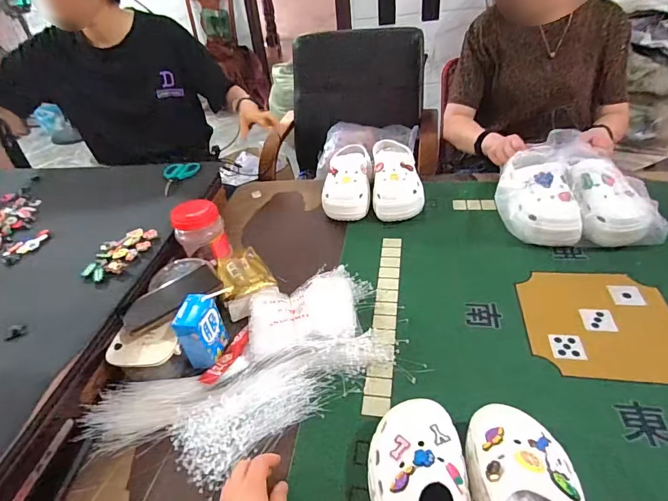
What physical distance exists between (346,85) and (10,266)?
118.4cm

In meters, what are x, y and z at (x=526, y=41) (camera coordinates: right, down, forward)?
(0.497, -0.543, 1.057)

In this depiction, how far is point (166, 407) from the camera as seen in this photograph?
1.919 feet

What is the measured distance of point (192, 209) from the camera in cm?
77.0

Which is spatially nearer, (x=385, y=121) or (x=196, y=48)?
(x=196, y=48)

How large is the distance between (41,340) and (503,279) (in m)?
0.760

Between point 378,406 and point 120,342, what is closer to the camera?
point 378,406

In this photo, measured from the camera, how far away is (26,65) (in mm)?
1091

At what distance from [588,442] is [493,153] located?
65.4cm

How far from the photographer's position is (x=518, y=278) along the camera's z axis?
0.745 metres

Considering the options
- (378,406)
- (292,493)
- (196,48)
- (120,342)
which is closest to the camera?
(292,493)

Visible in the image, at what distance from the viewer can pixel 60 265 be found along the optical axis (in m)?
0.726

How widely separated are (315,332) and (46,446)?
1.268 feet

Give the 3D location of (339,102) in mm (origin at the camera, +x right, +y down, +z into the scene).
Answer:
(19, -558, 1530)

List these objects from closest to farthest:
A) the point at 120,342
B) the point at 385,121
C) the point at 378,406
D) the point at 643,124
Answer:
the point at 378,406
the point at 120,342
the point at 385,121
the point at 643,124

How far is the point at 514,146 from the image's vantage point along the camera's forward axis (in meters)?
0.916

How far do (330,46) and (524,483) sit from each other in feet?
4.656

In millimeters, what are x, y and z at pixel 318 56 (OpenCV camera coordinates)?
(-58, -700, 1451)

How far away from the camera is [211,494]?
50.6 centimetres

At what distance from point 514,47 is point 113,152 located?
1217 mm

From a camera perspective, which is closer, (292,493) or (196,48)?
(292,493)

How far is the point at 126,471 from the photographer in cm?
53.8

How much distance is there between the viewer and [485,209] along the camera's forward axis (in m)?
0.907
